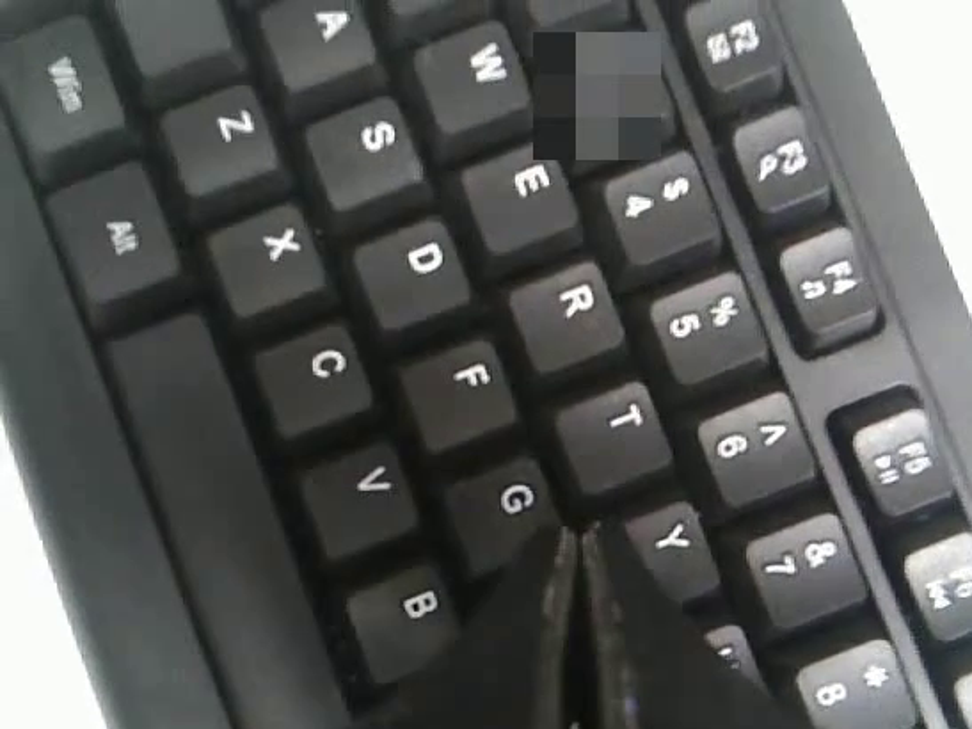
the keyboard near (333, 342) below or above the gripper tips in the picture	above
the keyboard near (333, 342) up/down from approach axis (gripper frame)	up by 4 centimeters
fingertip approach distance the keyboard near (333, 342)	2 centimeters
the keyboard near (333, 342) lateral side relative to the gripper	left
